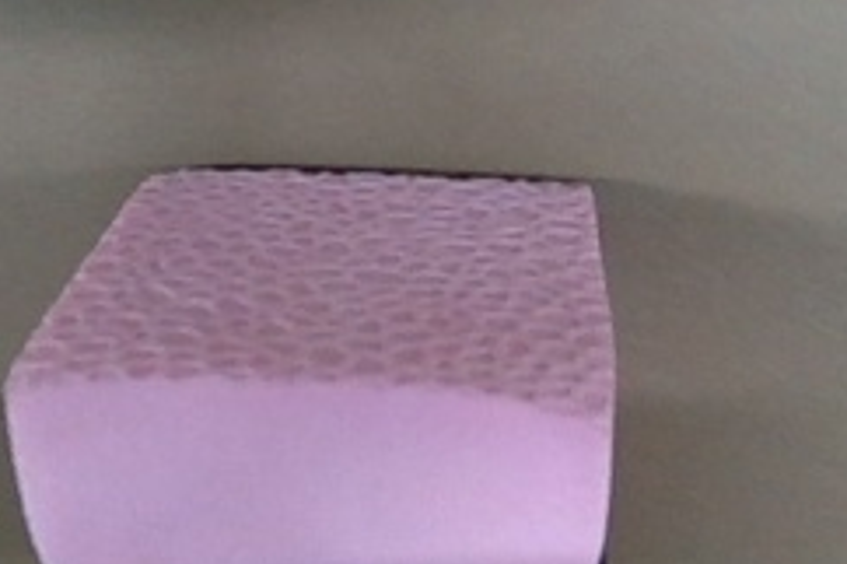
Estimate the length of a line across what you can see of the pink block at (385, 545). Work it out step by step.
True span: about 5.6 cm
Edges: (34, 532), (601, 553)
Apparent span = sqrt((601 - 34)^2 + (553 - 532)^2) = 567 px
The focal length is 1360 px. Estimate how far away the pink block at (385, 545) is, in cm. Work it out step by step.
Distance = focal length * true span / apparent span = 1360 * 5.6 / 567 = 13.4 cm
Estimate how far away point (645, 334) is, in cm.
19.0
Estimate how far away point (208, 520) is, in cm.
13.1
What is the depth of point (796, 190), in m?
0.182
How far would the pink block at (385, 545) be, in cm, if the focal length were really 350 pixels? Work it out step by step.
Distance = focal length * true span / apparent span = 350 * 5.6 / 567 = 3.5 cm
